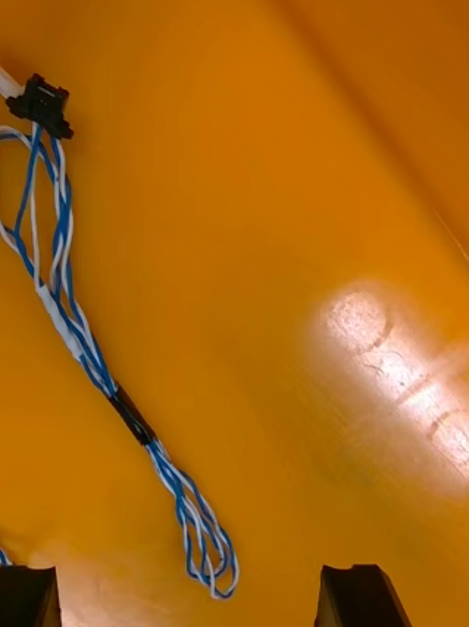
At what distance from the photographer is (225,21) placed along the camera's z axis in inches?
5.26

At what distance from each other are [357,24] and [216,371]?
0.09 meters

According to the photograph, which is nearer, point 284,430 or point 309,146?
point 309,146

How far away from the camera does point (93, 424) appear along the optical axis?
0.16 metres

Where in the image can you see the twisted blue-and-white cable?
[131, 418]

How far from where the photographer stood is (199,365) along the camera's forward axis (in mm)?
158

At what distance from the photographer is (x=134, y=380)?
0.514 ft

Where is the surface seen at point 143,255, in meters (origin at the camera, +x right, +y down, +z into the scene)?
(-0.023, -0.015, 0.147)

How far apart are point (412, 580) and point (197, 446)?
0.289ft

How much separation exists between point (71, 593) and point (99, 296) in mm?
95

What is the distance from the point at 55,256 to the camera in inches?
5.55

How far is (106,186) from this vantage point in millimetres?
140

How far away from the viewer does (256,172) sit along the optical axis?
0.14 meters

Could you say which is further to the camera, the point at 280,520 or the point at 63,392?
the point at 280,520

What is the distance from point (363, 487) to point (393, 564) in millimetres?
32

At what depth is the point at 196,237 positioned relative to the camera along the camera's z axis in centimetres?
14.8

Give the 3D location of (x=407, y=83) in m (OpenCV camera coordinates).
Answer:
(0.035, -0.047, 0.119)

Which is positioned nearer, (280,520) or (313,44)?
(313,44)
